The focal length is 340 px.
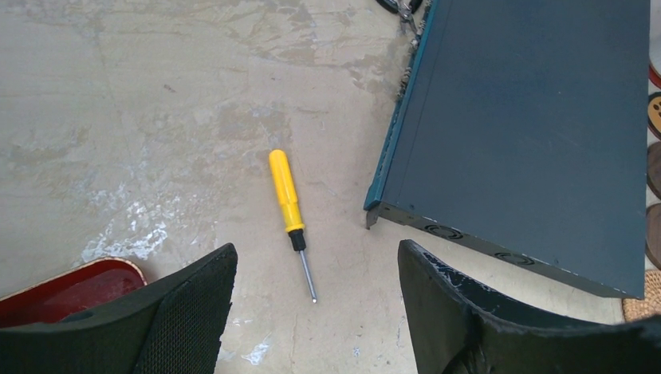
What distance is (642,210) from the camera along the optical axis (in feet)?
1.177

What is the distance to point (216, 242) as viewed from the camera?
1.030ft

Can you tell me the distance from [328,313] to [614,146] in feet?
1.201

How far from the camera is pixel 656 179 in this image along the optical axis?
1.392 feet

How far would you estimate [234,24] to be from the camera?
0.381 meters

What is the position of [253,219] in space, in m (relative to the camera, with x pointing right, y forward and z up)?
(-0.073, 0.326, -0.031)

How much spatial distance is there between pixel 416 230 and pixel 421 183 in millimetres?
58

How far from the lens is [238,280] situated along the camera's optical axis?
30.8 centimetres

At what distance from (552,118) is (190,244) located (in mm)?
398

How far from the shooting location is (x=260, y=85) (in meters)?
0.366

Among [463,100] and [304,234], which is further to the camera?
[463,100]

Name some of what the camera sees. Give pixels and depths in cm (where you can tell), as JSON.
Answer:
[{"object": "red coaster", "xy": [657, 79]}, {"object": "yellow screwdriver", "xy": [287, 190], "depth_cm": 32.2}, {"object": "dark red tray", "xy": [83, 286], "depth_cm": 28.2}]

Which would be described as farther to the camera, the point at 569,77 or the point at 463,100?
the point at 569,77

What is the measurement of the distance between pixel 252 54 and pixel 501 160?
0.286 m

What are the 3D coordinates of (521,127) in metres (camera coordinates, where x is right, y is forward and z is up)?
(0.203, 0.360, 0.063)

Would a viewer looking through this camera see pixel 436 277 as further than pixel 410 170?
No

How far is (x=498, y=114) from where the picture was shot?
1.177 ft

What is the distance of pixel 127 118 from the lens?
0.331m
